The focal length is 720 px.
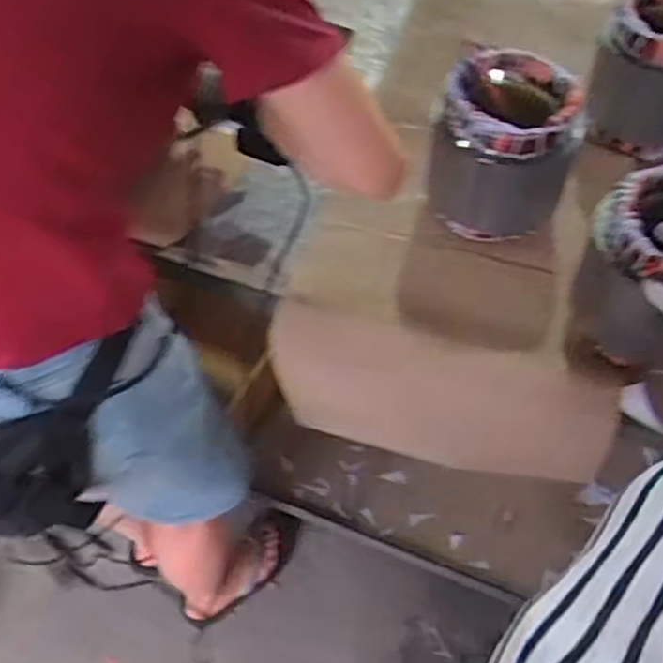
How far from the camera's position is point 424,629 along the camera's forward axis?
1.397 meters

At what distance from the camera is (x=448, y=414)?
2.463ft

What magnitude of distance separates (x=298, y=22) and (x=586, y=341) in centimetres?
42.6

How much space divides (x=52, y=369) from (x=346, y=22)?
870 mm

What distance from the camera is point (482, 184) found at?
77.9cm

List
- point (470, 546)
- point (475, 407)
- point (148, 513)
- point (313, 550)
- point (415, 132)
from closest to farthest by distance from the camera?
1. point (475, 407)
2. point (148, 513)
3. point (415, 132)
4. point (470, 546)
5. point (313, 550)

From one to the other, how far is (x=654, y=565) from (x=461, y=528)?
1.033m

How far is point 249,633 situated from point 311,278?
2.922ft

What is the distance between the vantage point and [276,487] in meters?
1.449

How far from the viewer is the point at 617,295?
740 mm

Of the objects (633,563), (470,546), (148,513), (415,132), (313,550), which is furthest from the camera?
(313,550)

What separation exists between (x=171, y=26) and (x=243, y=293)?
303mm

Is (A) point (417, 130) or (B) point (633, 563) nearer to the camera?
(B) point (633, 563)

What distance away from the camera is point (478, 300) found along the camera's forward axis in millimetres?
805

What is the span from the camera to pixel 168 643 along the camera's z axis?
1.424 metres

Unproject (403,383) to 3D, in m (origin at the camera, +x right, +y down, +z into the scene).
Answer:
(0.076, 0.054, 0.759)

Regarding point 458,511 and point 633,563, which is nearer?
point 633,563

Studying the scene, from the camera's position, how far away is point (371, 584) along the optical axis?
1.498 m

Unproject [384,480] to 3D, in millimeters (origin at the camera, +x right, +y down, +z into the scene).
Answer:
(101, 282, 1374)

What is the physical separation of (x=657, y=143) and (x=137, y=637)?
1.278 metres

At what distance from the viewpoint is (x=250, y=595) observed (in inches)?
56.49

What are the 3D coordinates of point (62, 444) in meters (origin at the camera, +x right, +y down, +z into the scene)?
(-0.234, 0.098, 0.630)
